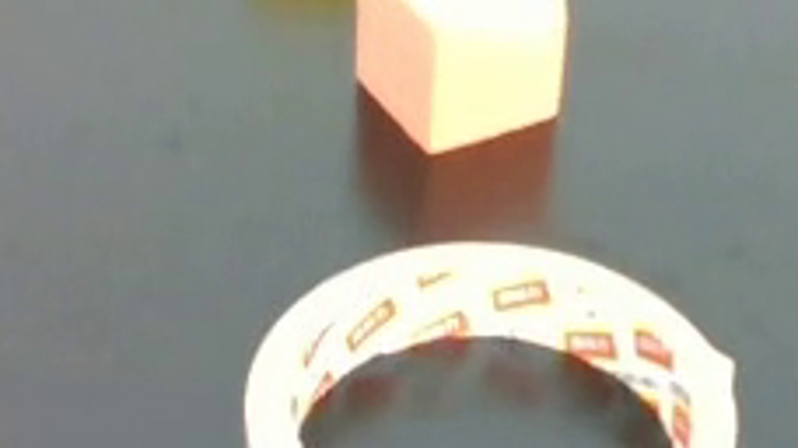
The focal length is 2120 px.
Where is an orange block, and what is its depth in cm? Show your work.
Position in the image: (463, 19)
Edges: (358, 36), (565, 36)
Apparent span = 565 − 358 = 207 px
True span ≈ 4.9 cm
Depth = focal length × true span / apparent span = 2120 × 4.9 / 207 = 50.2 cm
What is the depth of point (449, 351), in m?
0.438
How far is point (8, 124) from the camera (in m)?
0.482
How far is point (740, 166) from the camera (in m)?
0.498
